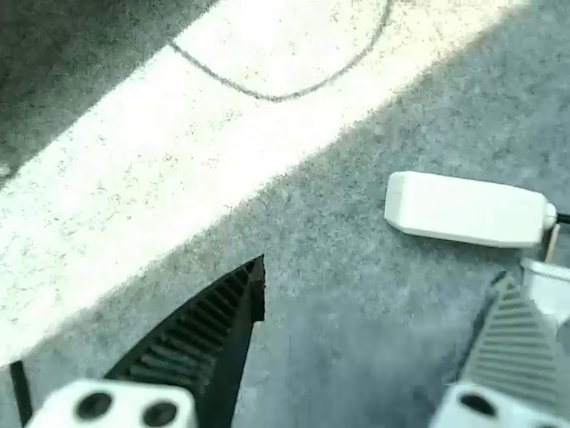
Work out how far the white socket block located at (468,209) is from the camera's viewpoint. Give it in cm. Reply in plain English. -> Depth: 13.4 cm.
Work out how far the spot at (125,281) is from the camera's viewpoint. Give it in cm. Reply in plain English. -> Depth: 18.5 cm.
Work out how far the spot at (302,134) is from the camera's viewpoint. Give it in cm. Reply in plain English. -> Depth: 17.3 cm.
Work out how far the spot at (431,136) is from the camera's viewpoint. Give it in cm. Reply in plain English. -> Depth: 16.4 cm.
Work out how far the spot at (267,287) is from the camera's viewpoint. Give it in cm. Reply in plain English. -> Depth: 17.4 cm.
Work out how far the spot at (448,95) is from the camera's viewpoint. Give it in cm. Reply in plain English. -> Depth: 16.3 cm.
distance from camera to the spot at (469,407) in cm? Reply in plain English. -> Close to 7.1 cm.
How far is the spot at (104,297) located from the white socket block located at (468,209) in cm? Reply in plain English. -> I get 15.9 cm.
